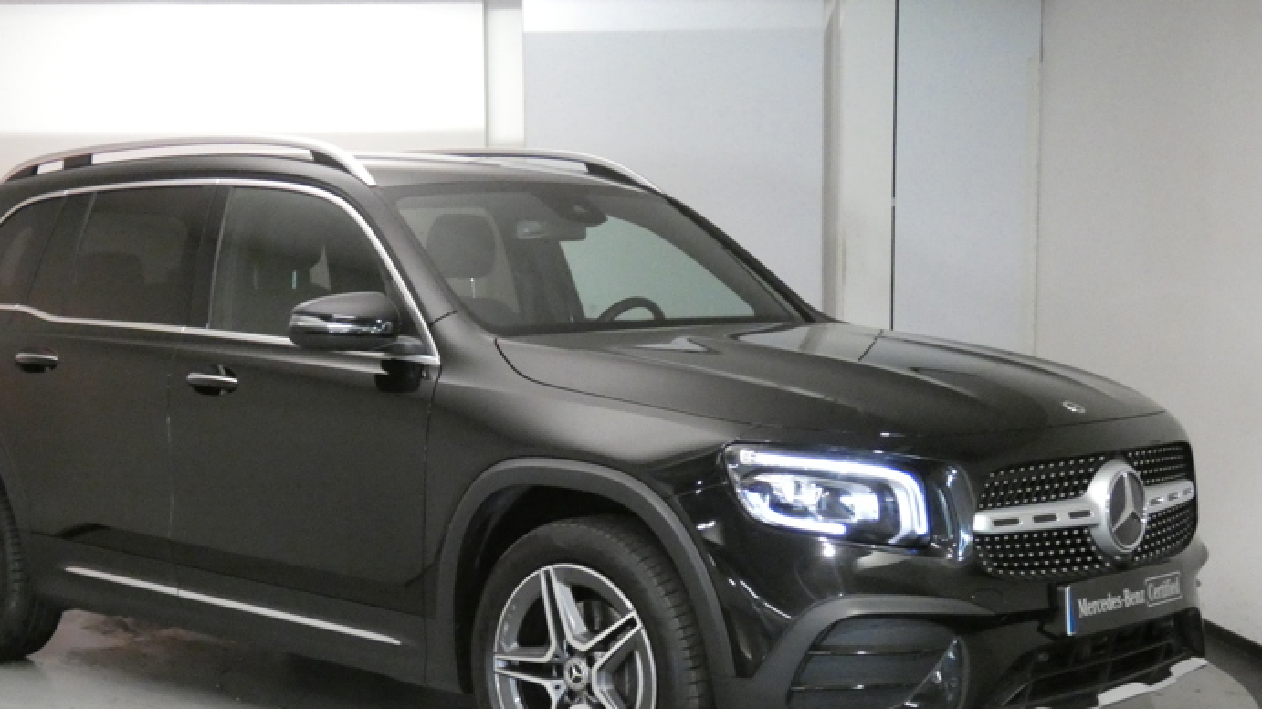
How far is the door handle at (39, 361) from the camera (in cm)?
604.2
